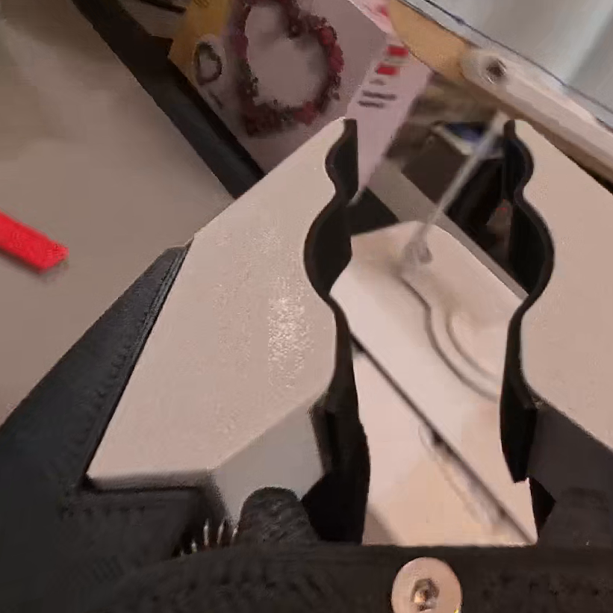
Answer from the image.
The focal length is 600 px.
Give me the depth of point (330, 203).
104 mm
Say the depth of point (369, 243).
420 mm
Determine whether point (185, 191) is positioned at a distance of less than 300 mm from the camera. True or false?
False
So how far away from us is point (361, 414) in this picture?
316 mm
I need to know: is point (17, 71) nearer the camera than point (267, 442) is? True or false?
False
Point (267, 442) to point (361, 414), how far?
248 mm
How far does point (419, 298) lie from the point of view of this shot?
398 mm
